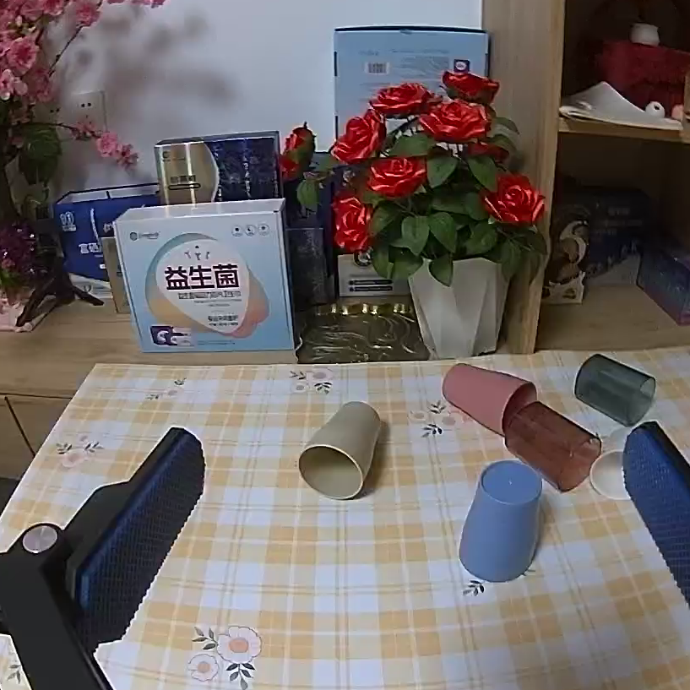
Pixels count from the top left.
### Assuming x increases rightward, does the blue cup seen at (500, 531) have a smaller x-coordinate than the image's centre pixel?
No.

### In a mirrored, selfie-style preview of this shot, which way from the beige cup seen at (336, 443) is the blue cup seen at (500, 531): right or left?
Left.

